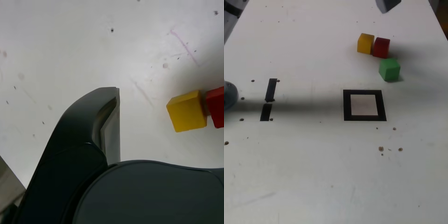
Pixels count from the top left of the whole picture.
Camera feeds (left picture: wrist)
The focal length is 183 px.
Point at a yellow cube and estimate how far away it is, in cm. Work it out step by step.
Position in the image: (187, 111)
Opposite edges: (170, 118), (203, 107)
Span in pixels = √((203 − 170)² + (118 − 107)²) = 35 px
Physical span ≈ 4.2 cm
Depth = focal length × physical span ÷ span in pixels = 183 × 4.2 ÷ 35 = 22.0 cm
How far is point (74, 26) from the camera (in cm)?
29.7
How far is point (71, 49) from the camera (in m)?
0.315
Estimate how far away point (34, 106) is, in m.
0.413
